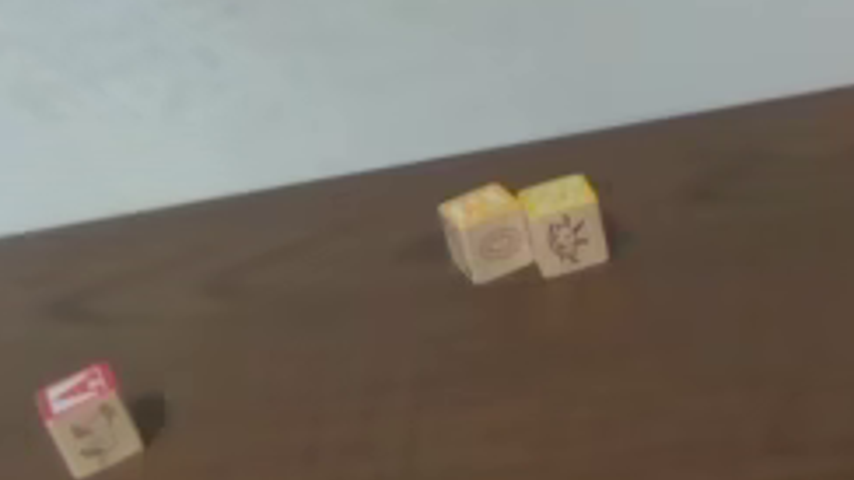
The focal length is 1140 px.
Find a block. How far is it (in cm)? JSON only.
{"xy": [554, 201], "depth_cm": 47.9}
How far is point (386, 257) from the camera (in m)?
0.540
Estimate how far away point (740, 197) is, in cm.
50.7
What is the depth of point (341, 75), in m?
0.601
